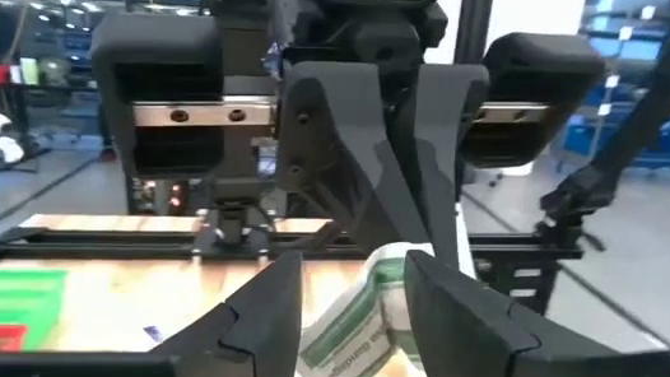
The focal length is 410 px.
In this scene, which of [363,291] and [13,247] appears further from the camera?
[13,247]

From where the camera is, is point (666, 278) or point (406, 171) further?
point (666, 278)

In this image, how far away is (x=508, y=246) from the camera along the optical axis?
755mm

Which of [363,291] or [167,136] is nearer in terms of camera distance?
[363,291]

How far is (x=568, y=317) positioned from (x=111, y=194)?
3.178m

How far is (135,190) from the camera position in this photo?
93.66 inches

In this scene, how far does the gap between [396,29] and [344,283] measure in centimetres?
52.1

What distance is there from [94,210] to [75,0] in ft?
8.002

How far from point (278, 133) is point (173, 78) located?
0.132 ft

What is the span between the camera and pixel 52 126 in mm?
3909

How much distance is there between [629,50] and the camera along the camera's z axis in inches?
157.73

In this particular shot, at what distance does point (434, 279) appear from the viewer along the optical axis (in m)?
0.087

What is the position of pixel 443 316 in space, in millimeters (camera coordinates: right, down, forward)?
(21, 25, 81)

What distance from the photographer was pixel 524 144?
0.647ft

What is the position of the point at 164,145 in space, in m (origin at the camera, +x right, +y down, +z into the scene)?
(-0.065, -0.016, 0.156)

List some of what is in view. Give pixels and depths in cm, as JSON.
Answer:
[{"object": "green-marked packet", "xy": [357, 340], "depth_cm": 11.5}]

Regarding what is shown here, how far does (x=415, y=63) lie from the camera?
0.153 metres

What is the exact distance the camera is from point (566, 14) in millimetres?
3656
